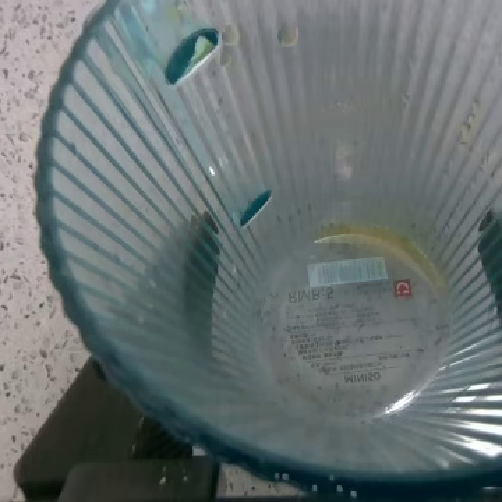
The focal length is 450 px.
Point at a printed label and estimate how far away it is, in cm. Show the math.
Position in the image: (347, 268)
Endpoints: (308, 275), (385, 268)
Apparent span = sqrt((385 - 308)**2 + (275 - 268)**2) = 77 px
Physical span ~ 2.7 cm
Depth = focal length * physical span / apparent span = 450 * 2.7 / 77 = 15.8 cm
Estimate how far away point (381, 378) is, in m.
0.146
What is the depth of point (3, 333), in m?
0.187
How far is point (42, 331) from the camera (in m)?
0.185
